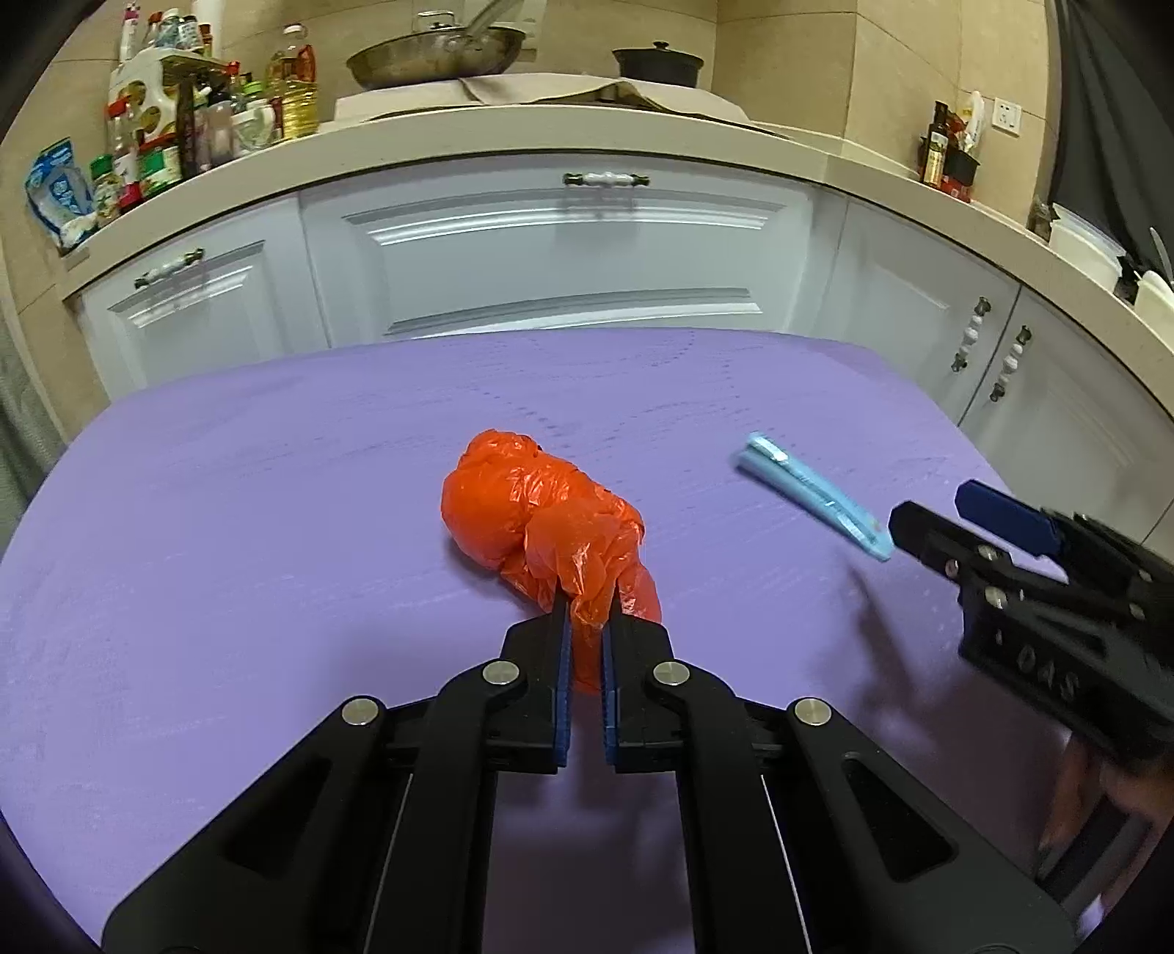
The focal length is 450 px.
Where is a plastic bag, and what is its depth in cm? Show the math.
Position in the image: (523, 511)
Edge pixels: (511, 584), (617, 496)
Apparent size = sqrt((617 - 511)^2 + (584 - 496)^2) = 138 px
True size ≈ 4.6 cm
Distance = focal length * true size / apparent size = 450 * 4.6 / 138 = 15.0 cm
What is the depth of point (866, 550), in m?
0.175
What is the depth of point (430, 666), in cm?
13.6
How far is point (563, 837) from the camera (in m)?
0.099
